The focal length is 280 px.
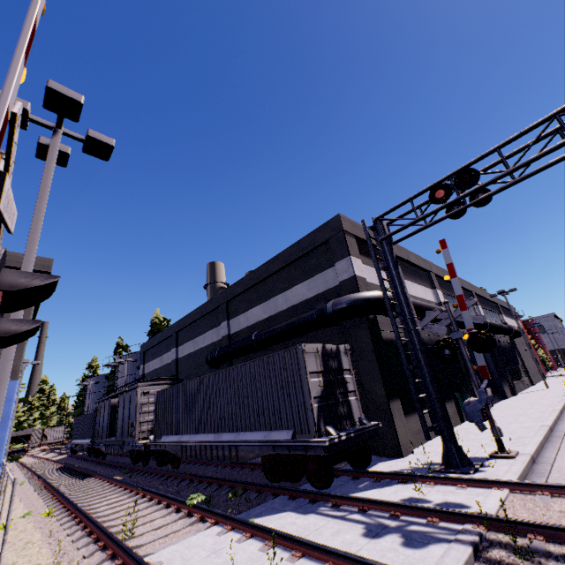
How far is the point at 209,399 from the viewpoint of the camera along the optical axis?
40.5 ft

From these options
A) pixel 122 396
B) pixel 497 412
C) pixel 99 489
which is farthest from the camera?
pixel 122 396

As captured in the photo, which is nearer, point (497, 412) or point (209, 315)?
point (497, 412)

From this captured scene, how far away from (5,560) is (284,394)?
321 inches

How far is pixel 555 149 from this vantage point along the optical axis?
7.58 metres

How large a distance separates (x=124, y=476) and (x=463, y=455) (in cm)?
1724

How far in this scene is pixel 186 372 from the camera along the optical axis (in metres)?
24.6

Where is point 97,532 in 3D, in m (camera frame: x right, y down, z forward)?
(-4.85, 6.56, 7.40)

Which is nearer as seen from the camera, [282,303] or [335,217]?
[335,217]

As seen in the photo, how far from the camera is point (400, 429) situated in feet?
36.0

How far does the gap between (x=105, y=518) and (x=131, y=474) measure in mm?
8831

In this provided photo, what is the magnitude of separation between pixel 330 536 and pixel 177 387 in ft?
37.0

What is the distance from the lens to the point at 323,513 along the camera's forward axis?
22.0ft

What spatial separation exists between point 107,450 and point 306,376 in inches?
846

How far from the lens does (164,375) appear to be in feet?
91.8

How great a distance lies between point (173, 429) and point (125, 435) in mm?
6578

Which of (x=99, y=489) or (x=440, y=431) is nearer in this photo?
(x=440, y=431)

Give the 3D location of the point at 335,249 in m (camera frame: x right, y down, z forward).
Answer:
(2.67, -1.68, 14.36)

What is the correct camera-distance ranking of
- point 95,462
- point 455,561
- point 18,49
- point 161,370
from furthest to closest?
1. point 161,370
2. point 95,462
3. point 455,561
4. point 18,49

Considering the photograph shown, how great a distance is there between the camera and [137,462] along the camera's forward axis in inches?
662

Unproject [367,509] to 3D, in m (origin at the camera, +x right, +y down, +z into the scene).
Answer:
(1.95, 5.20, 6.46)

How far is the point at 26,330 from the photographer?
2734mm

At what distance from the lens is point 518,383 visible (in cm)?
2834
